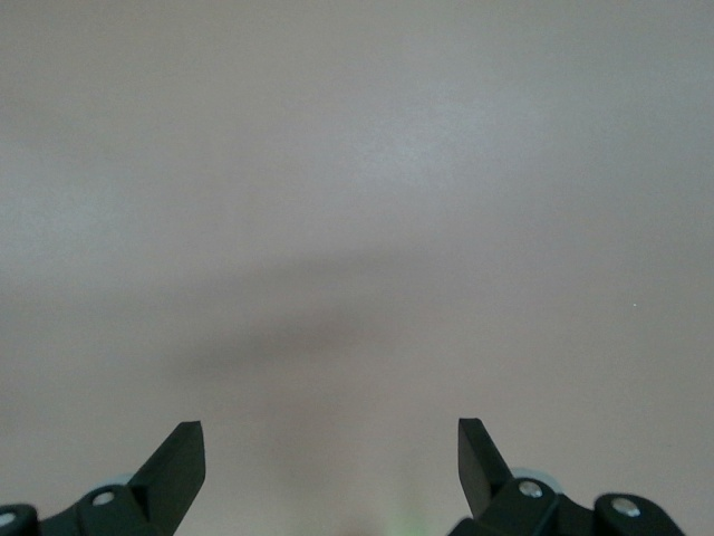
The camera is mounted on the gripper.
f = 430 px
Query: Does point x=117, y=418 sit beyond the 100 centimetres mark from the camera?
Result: nope
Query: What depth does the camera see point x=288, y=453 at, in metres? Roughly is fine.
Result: It's roughly 0.68 metres from the lens.
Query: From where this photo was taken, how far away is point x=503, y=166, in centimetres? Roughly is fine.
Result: The depth is 60 centimetres.
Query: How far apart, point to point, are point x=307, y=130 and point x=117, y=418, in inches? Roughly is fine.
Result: Just about 21 inches.
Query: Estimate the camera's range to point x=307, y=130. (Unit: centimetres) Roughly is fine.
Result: 60 centimetres from the camera.
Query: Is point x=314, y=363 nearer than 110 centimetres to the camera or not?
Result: yep
